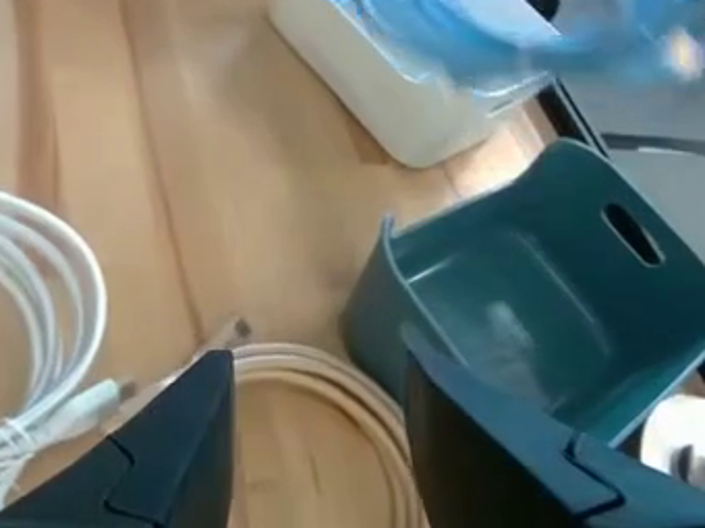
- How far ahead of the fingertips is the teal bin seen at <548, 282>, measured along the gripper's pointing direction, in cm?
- Still 32.5 cm.
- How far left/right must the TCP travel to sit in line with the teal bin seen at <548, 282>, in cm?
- I'd say 17.5 cm to the right.
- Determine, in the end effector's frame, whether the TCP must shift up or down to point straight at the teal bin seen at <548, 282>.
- It's down.
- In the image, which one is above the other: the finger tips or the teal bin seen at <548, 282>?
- The teal bin seen at <548, 282> appears above the finger tips in the image.
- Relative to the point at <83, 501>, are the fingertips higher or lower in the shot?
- In the shot, the fingertips appear higher than the point at <83, 501>.
